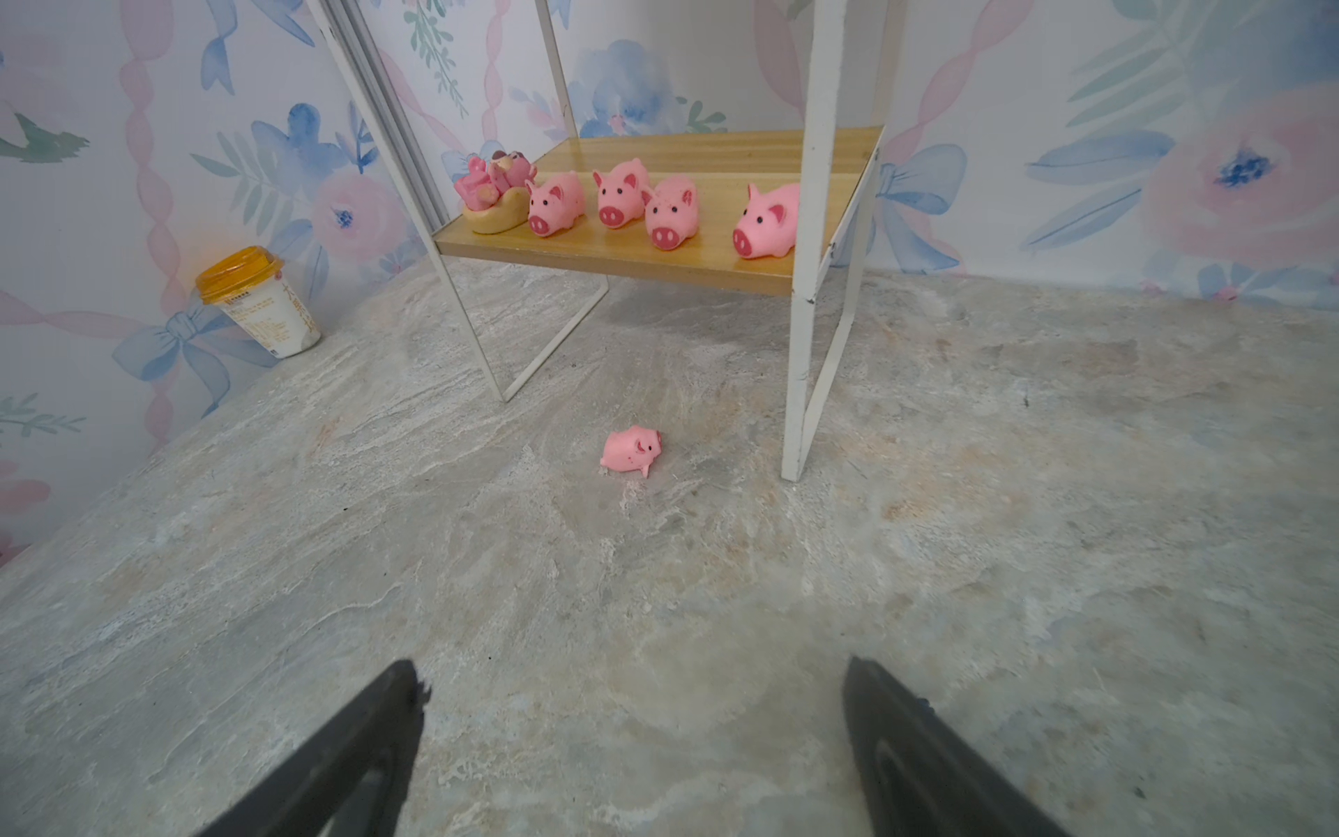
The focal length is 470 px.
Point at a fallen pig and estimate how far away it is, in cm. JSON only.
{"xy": [632, 451], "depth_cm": 36.5}
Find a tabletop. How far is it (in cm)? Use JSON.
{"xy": [1016, 580], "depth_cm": 27.5}
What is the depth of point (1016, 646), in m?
0.253
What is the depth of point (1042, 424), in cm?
34.3
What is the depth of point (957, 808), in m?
0.064
